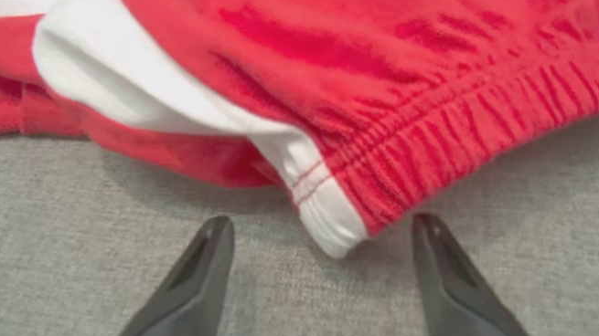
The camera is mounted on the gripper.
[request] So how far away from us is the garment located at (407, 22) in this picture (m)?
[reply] 0.106 m
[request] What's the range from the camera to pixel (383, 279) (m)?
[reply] 0.110 m
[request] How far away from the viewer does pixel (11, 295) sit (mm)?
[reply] 123 mm
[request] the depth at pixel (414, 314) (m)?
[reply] 0.103 m
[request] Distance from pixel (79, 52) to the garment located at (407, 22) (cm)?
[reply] 8.3 cm
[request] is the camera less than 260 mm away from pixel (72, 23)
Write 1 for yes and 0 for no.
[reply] 1
